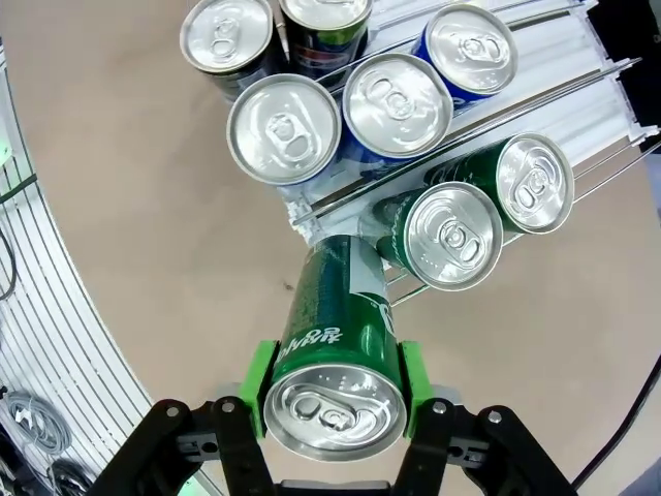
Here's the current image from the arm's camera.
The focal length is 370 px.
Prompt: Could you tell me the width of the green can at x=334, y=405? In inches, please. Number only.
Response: 1.6

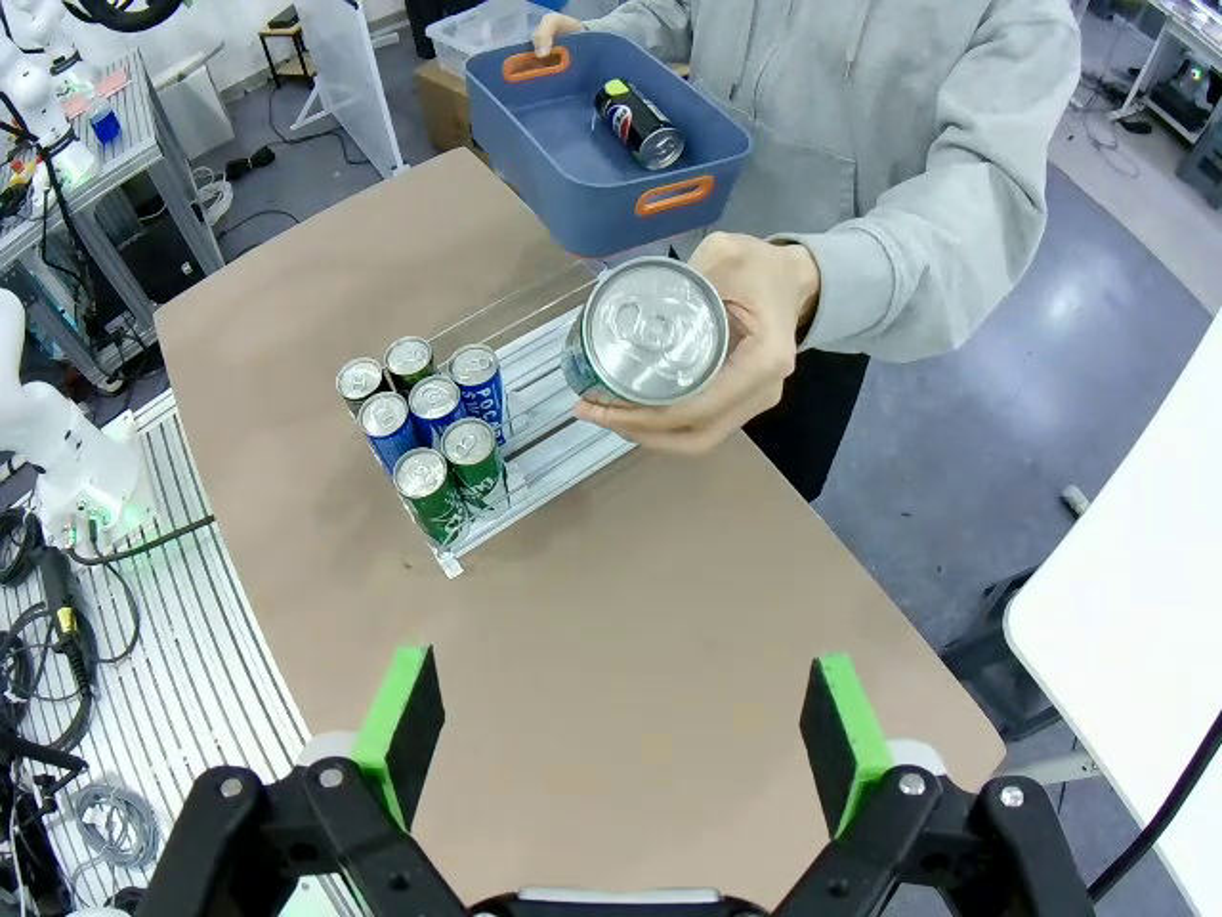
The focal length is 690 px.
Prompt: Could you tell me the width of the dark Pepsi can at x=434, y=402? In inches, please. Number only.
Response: 2.0

